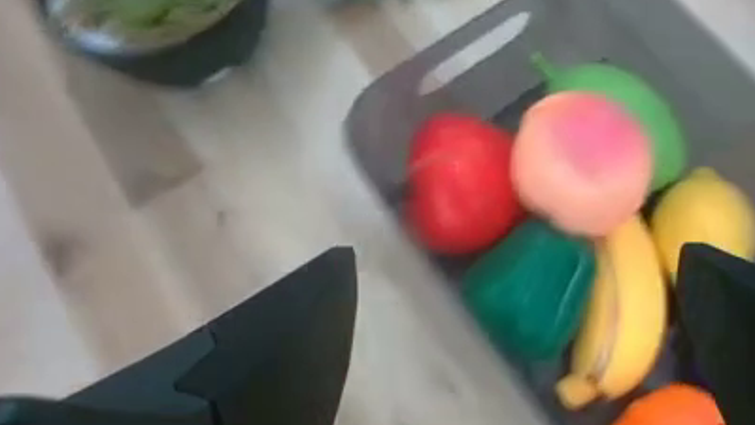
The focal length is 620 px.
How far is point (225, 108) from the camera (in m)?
0.310
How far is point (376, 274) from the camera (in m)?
0.281
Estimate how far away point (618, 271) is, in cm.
24.5
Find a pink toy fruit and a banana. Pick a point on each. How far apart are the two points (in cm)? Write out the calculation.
Pink toy fruit: at (582, 148), depth ~ 21.8 cm
Banana: at (616, 350), depth ~ 23.8 cm
Difference in the image plane ~ 8.0 cm
Depth difference = 23.8 - 21.8 = 2.0 cm
Total distance = sqrt(difference in the image plane**2 + depth difference**2) = sqrt(8.0**2 + 2.0**2) = 8.2 cm
